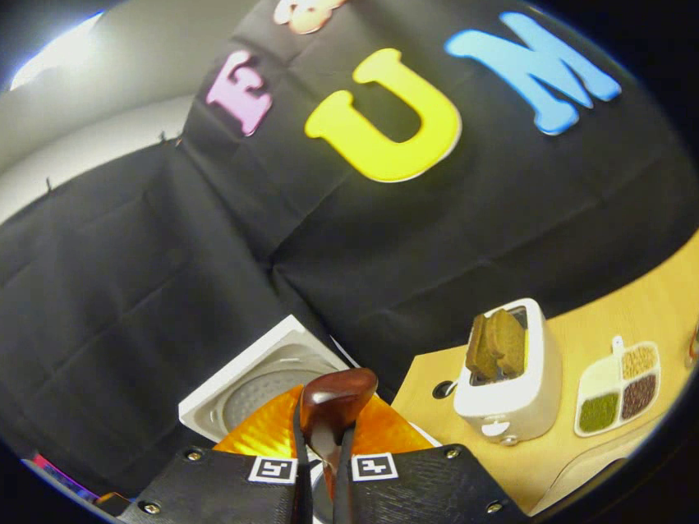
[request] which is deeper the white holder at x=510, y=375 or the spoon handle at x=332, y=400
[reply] The white holder
